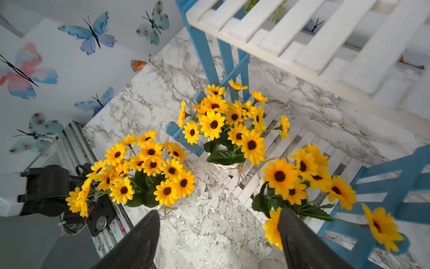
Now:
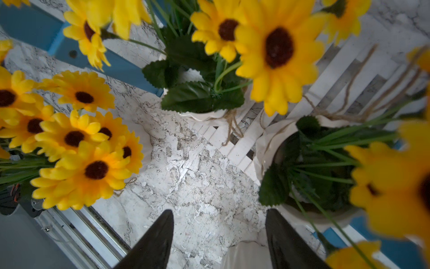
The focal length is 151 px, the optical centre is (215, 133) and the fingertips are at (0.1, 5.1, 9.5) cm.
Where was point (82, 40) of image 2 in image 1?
[187, 134]
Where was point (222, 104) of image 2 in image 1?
[235, 161]
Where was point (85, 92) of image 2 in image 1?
[176, 151]
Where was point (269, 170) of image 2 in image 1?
[258, 195]
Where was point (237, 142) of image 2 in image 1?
[244, 188]
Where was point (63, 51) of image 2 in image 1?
[176, 136]
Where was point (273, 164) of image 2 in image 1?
[259, 193]
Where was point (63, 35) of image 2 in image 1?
[179, 131]
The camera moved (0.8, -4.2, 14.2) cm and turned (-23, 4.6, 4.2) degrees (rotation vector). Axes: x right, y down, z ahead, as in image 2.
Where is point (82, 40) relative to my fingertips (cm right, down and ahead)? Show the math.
Match in image 1: (187, 134)
Lens distortion: small
Corrected for the turn = (187, 134) rotated by (23, -4.6, -4.2) degrees = (169, 72)
Parallax in x = 169 − 82 = 87 px
Pixels from centre = 169 − 215 = -46 px
Depth = (focal length × move right − pixels from centre × move ahead) ÷ parallax = (151 × 0.8 − (-46) × 14.2) ÷ 87 = (120.8 − (-653.2)) ÷ 87 = 774 ÷ 87 = 8.9 cm
Right of the camera ≈ -7.9 cm
Down from the camera ≈ -5.1 cm
From the fingertips = (right, down, depth) − fingertips = (-7.9, -5.1, 8.9) − (0.1, 5.1, 9.5) = (-8.0, -10.2, -0.6) cm
Between the fingers? no
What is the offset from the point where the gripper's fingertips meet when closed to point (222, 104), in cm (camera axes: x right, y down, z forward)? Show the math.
Match in image 1: (235, 161)
Lens distortion: small
Corrected for the turn = (235, 161) rotated by (23, -4.6, -4.2) degrees = (222, 98)
Parallax in y = 98 − 104 = -6 px, too small to triangulate
Depth by eye ≈ 12.7 cm
Right of the camera ≈ 0.5 cm
Down from the camera ≈ -2.3 cm
From the fingertips = (right, down, depth) − fingertips = (0.5, -2.3, 12.7) − (0.1, 5.1, 9.5) = (0.4, -7.4, 3.2) cm
Between the fingers? no
